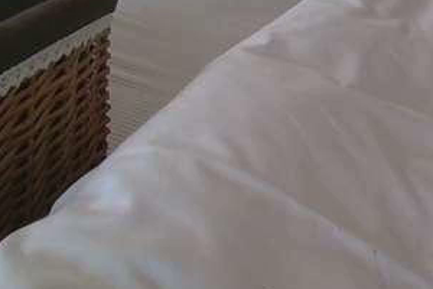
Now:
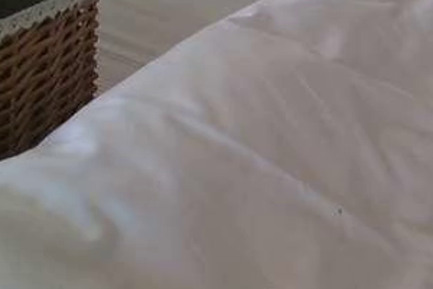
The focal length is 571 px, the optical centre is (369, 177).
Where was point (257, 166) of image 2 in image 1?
[290, 210]
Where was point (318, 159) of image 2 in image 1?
[348, 197]
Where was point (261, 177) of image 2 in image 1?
[296, 221]
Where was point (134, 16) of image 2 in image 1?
[138, 37]
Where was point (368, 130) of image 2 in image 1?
[393, 161]
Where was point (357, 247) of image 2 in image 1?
out of view
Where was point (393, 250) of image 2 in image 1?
out of view
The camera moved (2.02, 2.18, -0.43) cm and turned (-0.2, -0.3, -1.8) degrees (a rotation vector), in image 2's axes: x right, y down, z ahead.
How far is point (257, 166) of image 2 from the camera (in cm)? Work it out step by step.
Match in image 1: (290, 210)
Lens distortion: small
Corrected for the turn = (290, 210) rotated by (0.2, 0.3, 1.8) degrees = (292, 206)
Disparity in y = 206 − 166 = 40 px
Pixels from centre = 206 − 177 = 29 px
Depth = (focal length × move down − pixels from centre × move ahead) ÷ disparity = (571 × 2.18 − 29 × (-0.43)) ÷ 40 = (1244.78 − (-12.47)) ÷ 40 = 1257.25 ÷ 40 = 31.4 cm
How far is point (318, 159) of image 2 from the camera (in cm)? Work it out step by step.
Match in image 1: (348, 197)
Lens distortion: small
Corrected for the turn = (348, 197) rotated by (0.2, 0.3, 1.8) degrees = (350, 194)
Disparity in y = 194 − 159 = 35 px
Pixels from centre = 194 − 177 = 17 px
Depth = (focal length × move down − pixels from centre × move ahead) ÷ disparity = (571 × 2.18 − 17 × (-0.43)) ÷ 35 = (1244.78 − (-7.31)) ÷ 35 = 1252.09 ÷ 35 = 35.8 cm
